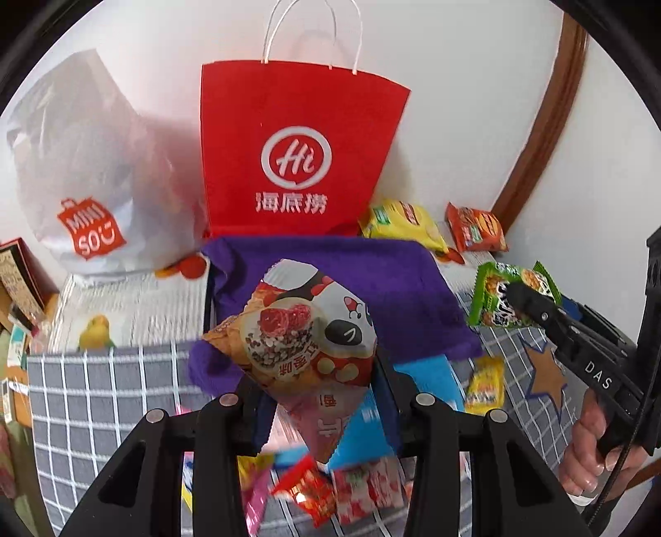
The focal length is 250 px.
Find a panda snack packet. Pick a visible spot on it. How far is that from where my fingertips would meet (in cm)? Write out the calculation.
Where the fingertips would meet: pixel (325, 352), depth ≈ 13.1 cm
Panda snack packet: pixel (304, 338), depth ≈ 7.6 cm
Ahead = object depth − fingertip depth = 7.6 − 13.1 = -5.5 cm
Right of the fingertips ≈ -0.7 cm
Down from the fingertips ≈ -1.9 cm
Straight-line distance = √(ahead² + right² + down²) = √((-5.5)² + (-0.7)² + (-1.9)²) = 5.9 cm
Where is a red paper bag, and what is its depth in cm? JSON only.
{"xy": [297, 140], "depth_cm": 25.3}
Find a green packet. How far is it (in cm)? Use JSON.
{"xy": [490, 308], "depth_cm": 16.5}
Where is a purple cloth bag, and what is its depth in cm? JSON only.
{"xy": [416, 314], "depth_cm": 35.1}
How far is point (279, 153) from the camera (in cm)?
26.2
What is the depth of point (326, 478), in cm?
18.6
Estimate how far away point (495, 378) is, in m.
0.255
